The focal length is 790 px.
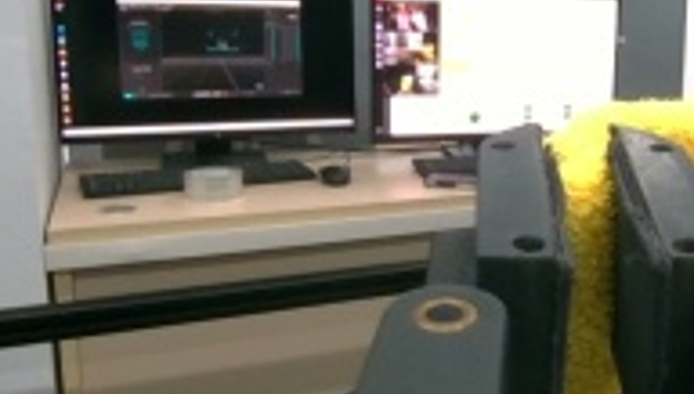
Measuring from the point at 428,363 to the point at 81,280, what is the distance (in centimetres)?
134.9

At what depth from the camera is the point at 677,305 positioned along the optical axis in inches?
2.87

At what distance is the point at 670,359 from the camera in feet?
0.245

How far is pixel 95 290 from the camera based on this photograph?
1.352m

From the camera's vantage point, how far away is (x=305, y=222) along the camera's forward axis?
139.3cm

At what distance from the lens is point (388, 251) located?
1453mm

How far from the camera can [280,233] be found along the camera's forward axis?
4.530 ft

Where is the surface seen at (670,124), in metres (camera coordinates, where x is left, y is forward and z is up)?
(-0.048, 0.110, 0.011)

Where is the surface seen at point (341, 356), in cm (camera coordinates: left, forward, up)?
(0.2, 153.6, -30.0)

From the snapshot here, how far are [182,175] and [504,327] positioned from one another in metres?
1.578

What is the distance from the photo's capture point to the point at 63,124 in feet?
5.560

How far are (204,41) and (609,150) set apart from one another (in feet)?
5.534

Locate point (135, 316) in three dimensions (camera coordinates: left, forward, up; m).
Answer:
(0.256, 1.060, -0.147)

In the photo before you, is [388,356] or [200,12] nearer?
[388,356]

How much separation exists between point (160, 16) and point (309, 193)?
50.6 cm

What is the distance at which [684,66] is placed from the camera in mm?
5133

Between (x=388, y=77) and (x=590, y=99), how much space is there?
20.14 inches

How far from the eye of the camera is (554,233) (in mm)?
83

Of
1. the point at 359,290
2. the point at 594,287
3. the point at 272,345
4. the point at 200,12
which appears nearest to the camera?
the point at 594,287

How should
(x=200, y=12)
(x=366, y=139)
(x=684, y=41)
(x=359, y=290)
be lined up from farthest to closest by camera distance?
1. (x=684, y=41)
2. (x=366, y=139)
3. (x=200, y=12)
4. (x=359, y=290)

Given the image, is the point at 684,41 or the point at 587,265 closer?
the point at 587,265

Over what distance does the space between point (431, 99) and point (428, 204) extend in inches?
16.95

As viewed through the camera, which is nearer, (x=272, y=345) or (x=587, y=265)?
(x=587, y=265)
